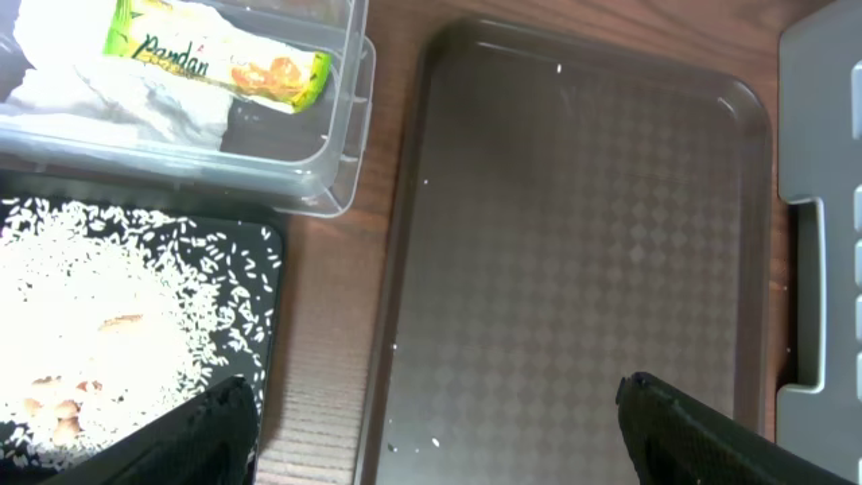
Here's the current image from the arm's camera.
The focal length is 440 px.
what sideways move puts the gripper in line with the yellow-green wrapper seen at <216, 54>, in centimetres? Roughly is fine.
15 centimeters left
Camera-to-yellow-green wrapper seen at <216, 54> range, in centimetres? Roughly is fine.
29 centimeters
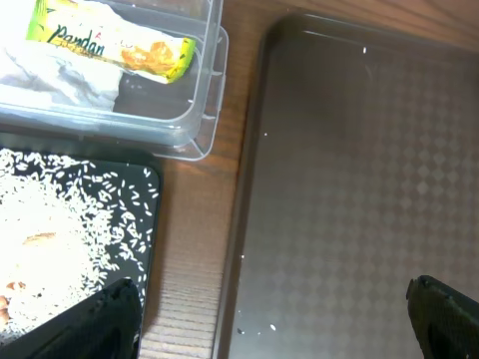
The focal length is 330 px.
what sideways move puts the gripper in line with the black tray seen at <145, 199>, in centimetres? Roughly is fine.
12 centimeters left
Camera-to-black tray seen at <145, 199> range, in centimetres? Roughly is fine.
30 centimeters
